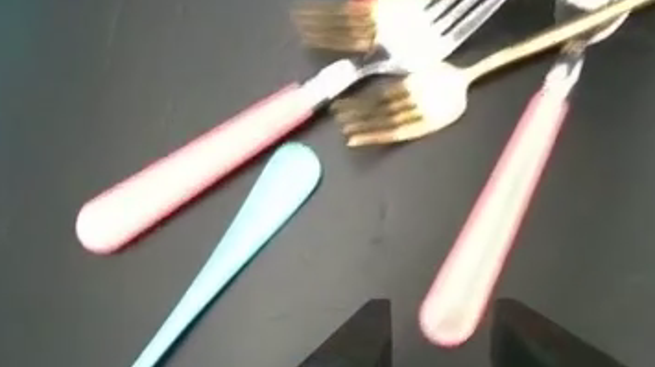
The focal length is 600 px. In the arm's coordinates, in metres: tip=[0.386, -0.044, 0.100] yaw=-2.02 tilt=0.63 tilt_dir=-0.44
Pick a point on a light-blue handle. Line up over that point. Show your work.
Light-blue handle: pixel (222, 279)
Where the gripper would land: (418, 354)
Error right in the picture ≈ -0.069 m
Error up in the picture ≈ 0.026 m
Picture right, in the arm's axes = (cos(yaw), sin(yaw)) = (cos(-2.02), sin(-2.02)) = (-0.434, -0.901)
Picture up, in the arm's axes = (-sin(yaw), cos(yaw)) = (0.901, -0.434)
Move = error right × picture right + error up × picture up = -0.069 × (-0.434, -0.901) + 0.026 × (0.901, -0.434) = (0.053, 0.051) m
Goal = tip + move = (0.386, -0.044) + (0.053, 0.051) = (0.439, 0.007) m
Length of the move = √(0.053² + 0.051²) = 0.074 m
Already lined up (within 0.02 m)? 0.074 ≥ 0.02, so no
